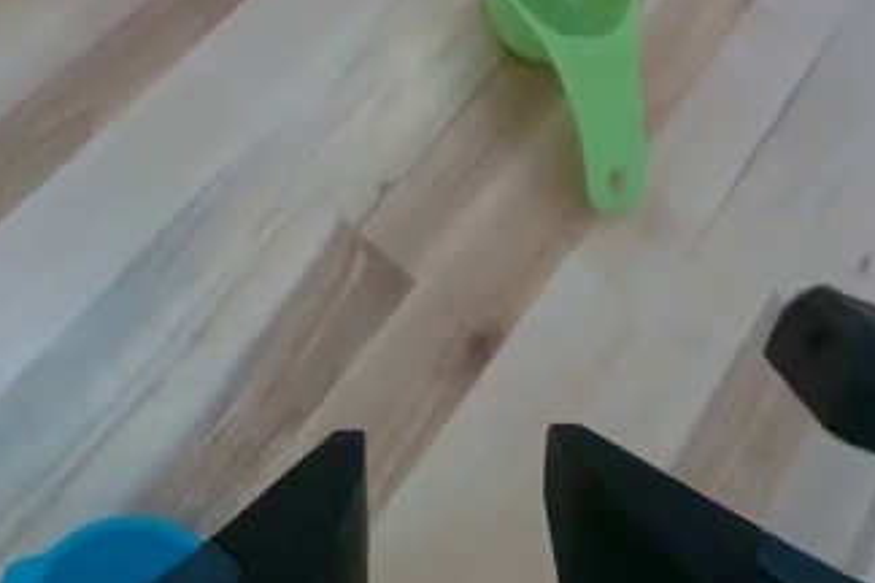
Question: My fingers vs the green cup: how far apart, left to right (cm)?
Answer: 8cm right

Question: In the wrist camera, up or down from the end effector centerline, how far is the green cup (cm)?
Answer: 5cm up

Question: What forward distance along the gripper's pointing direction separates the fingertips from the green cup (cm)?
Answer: 34cm

